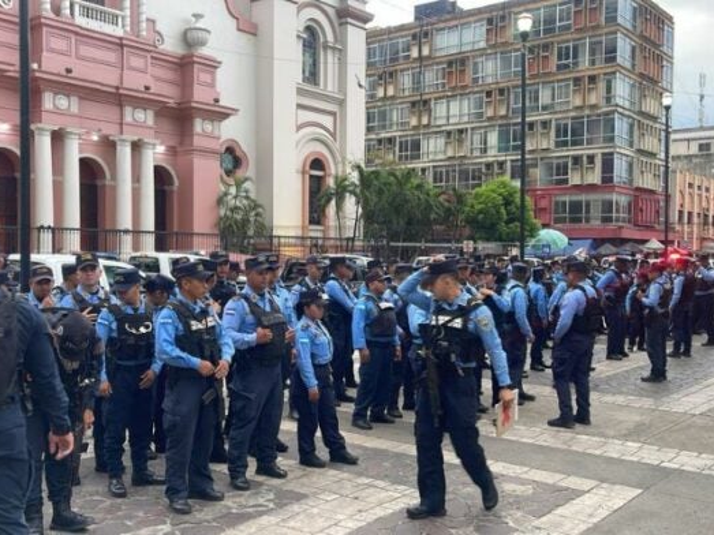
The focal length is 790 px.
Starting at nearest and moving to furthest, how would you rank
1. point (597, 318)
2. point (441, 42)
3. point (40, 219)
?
point (597, 318) < point (40, 219) < point (441, 42)

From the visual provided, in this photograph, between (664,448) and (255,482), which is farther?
(664,448)

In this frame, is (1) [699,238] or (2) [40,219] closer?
(2) [40,219]

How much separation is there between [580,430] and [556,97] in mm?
51004

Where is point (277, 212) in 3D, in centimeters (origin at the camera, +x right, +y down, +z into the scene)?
(-306, -213, 3061)

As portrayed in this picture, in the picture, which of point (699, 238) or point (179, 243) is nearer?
point (179, 243)

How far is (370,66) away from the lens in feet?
217

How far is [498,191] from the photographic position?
45340 mm

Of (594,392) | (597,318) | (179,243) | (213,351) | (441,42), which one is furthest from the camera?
(441,42)

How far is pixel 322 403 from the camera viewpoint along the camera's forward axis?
7.38 metres

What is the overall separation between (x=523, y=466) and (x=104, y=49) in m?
21.2

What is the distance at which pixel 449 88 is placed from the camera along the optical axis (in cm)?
6141

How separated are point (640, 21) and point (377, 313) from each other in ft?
179

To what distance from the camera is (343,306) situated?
33.6 ft

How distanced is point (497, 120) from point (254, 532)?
183 ft

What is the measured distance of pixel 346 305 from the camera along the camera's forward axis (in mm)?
10219

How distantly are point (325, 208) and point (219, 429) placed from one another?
26.0 m

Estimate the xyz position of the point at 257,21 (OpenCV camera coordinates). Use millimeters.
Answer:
(-3857, -9540, 30689)

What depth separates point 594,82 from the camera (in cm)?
5443

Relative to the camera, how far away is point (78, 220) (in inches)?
935

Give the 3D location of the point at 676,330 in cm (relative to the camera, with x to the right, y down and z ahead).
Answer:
(607, 121, 1502)

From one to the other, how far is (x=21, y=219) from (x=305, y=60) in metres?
24.4

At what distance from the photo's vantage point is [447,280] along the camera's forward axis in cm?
598
